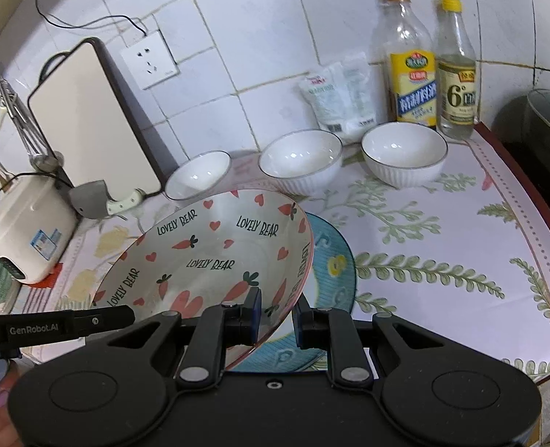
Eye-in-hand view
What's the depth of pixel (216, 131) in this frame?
0.503 meters
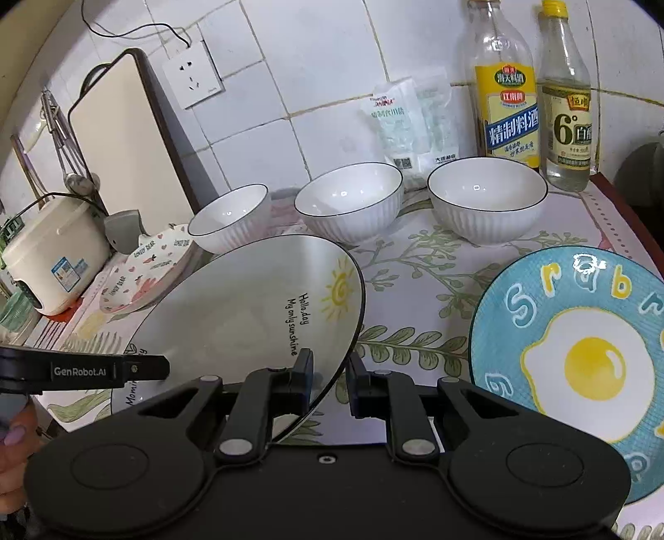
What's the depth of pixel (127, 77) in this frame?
0.346 meters
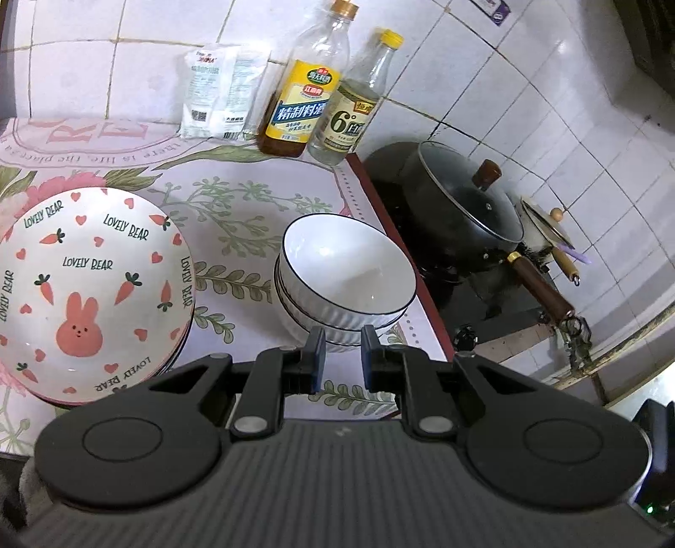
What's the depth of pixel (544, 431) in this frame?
0.050 meters
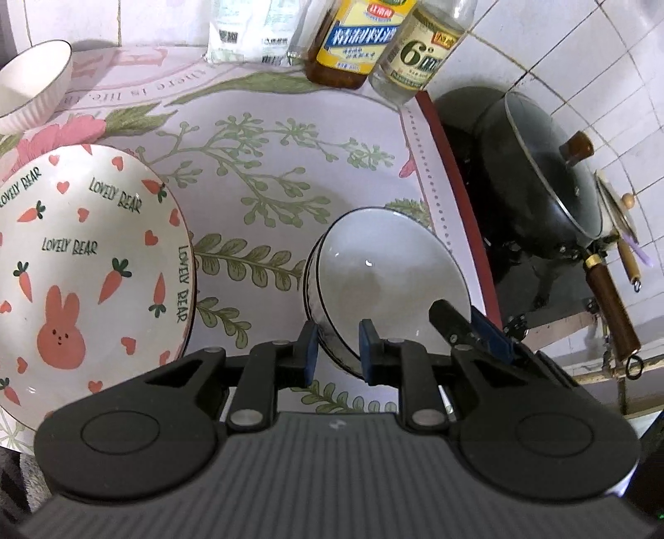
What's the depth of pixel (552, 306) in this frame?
0.492 meters
